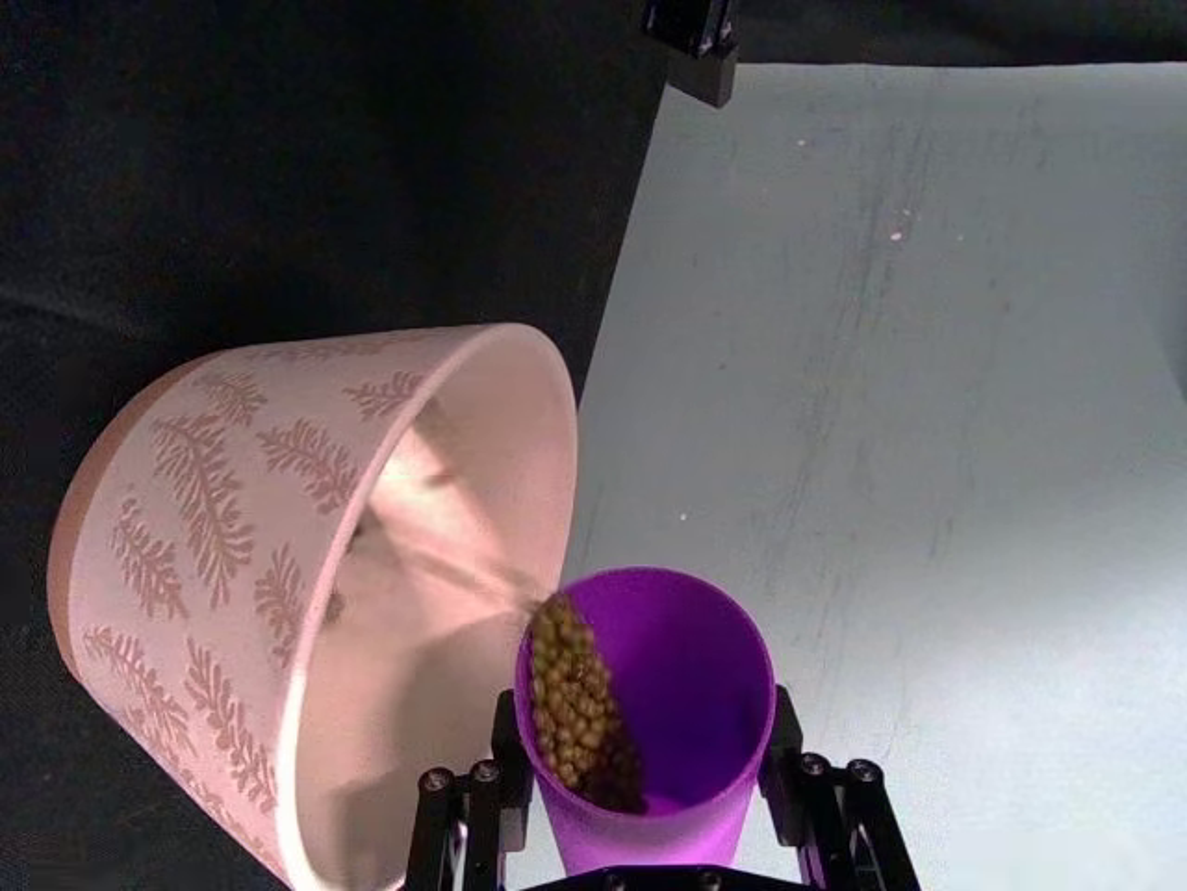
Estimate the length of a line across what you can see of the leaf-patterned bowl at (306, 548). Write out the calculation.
Physical size: about 9.8 cm
Opposite edges: (202, 805), (395, 332)
Size in the image = sqrt((395 - 202)^2 + (805 - 332)^2) = 511 px
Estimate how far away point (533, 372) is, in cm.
19.0
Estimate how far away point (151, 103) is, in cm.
14.9
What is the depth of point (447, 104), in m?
0.252
